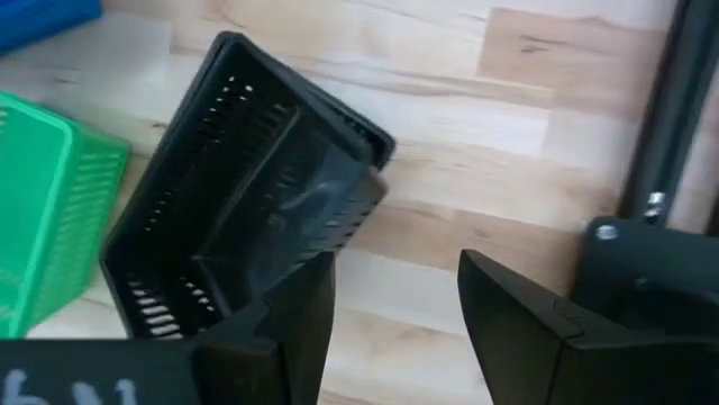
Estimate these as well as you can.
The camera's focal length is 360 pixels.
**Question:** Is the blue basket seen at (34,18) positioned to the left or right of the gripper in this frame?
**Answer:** Left.

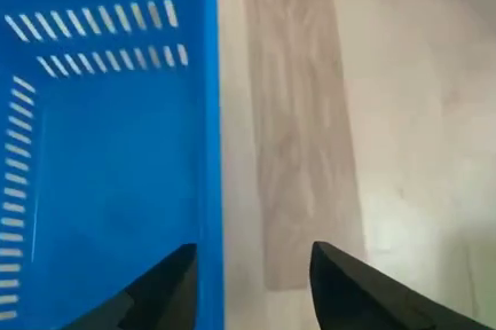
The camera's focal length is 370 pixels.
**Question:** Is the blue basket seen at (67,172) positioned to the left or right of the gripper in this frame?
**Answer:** Left.

